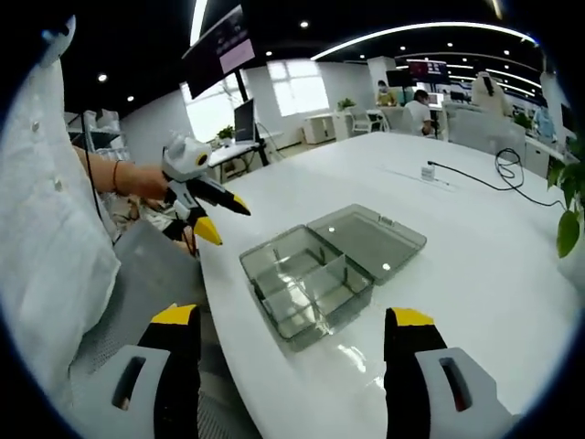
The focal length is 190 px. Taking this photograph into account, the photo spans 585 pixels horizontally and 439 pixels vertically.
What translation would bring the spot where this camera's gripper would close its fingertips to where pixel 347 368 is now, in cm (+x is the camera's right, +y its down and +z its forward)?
(5.3, 8.9, 2.9)

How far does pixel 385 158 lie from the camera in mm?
644

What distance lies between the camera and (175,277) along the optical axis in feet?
0.971

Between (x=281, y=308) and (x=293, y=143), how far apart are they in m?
5.377

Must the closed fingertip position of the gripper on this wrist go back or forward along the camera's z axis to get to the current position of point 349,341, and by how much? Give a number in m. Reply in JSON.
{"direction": "forward", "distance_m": 0.056}

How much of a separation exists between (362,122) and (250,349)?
3931mm

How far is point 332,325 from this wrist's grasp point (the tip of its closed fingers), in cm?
9.0

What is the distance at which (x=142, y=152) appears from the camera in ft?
11.443

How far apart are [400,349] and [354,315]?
12.9cm

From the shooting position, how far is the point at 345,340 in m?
0.183

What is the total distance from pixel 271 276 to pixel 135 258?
0.231 m

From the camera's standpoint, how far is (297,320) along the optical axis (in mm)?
221

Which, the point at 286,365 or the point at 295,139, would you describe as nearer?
the point at 286,365

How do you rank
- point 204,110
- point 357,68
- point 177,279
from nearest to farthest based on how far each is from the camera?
1. point 177,279
2. point 204,110
3. point 357,68

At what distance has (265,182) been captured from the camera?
0.691m

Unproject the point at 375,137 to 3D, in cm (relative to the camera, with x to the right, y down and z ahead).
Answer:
(48.7, -51.0, 99.7)

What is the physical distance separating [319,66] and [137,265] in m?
6.334

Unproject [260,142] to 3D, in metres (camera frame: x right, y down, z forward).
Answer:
(-0.180, -0.440, 0.975)

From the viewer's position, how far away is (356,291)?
23.4 centimetres

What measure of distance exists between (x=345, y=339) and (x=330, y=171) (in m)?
0.551

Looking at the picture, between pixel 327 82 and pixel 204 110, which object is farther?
pixel 327 82

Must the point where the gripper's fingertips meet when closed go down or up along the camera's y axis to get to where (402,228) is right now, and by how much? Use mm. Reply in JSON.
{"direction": "up", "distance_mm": 54}

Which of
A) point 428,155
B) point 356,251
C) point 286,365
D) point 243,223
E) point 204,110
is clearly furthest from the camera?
point 204,110

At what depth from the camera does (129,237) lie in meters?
0.240

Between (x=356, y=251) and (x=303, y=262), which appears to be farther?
(x=303, y=262)

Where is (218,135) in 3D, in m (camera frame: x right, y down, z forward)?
(-1.326, -1.561, 3.019)

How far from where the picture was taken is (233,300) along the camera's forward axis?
0.889 ft
